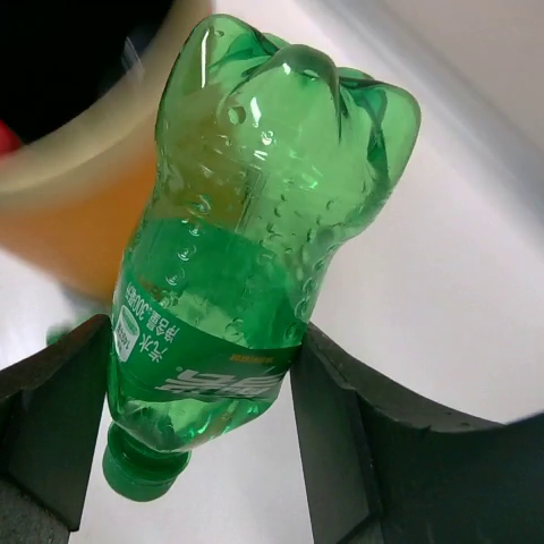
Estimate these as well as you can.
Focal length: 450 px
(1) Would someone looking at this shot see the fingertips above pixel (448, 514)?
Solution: Yes.
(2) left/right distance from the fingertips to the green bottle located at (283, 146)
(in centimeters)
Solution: Close to 2.1cm to the right.
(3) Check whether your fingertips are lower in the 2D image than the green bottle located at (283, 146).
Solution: Yes.
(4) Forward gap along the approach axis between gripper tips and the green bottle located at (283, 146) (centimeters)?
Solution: About 0.7cm along the axis.
